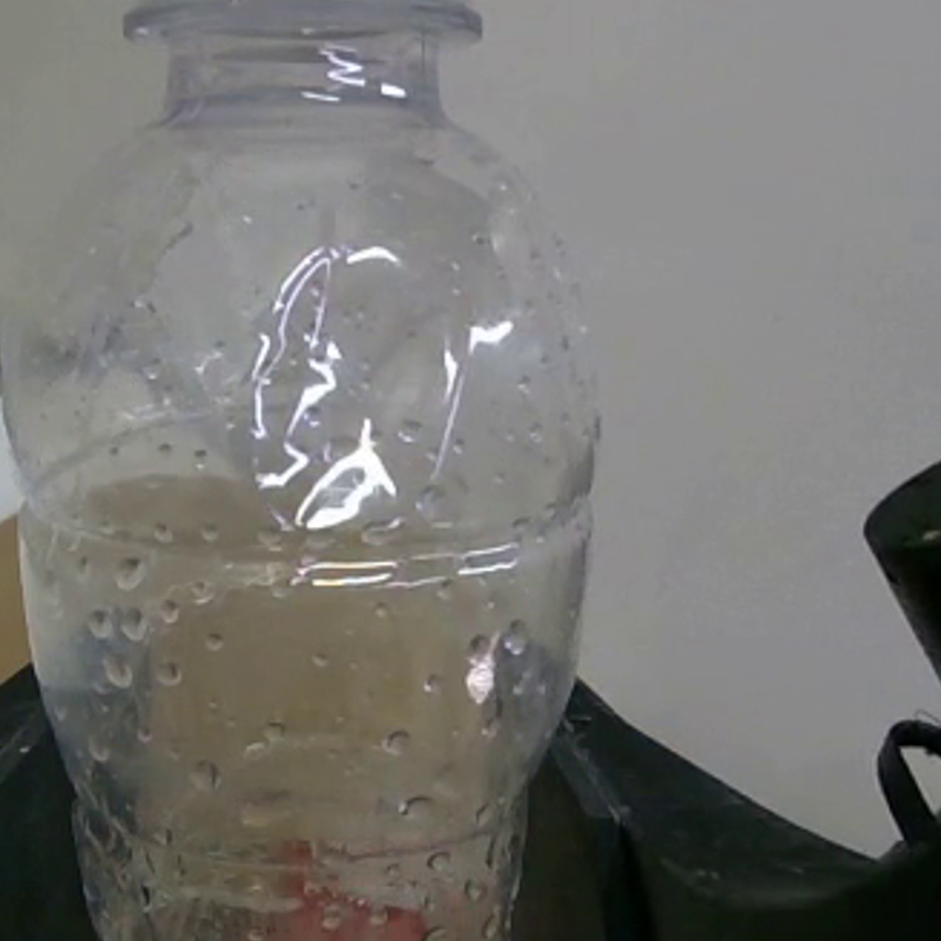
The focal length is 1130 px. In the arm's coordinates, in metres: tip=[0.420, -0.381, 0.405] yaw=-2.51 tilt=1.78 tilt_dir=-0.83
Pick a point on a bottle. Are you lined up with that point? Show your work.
Bottle: at (299, 411)
Where the gripper would land if it went straight down: below the picture
Gap right in the picture ≈ -0.023 m
Gap up in the picture ≈ -0.029 m, ignoring height (the point only appears above the landing spot because of the viewpoint)
Picture right, in the arm's axes = (cos(yaw), sin(yaw)) = (cos(-2.51), sin(-2.51)) = (-0.807, -0.590)
Picture up, in the arm's axes = (-sin(yaw), cos(yaw)) = (0.590, -0.807)
Move = gap right × picture right + gap up × picture up = -0.023 × (-0.807, -0.590) + (-0.029) × (0.590, -0.807) = (0.001, 0.037) m
Goal = tip + move = (0.420, -0.381) + (0.001, 0.037) = (0.421, -0.344) m
Length of the move = √(0.001² + 0.037²) = 0.037 m
Lined up (within 0.02 m)? 0.037 ≥ 0.02, so no
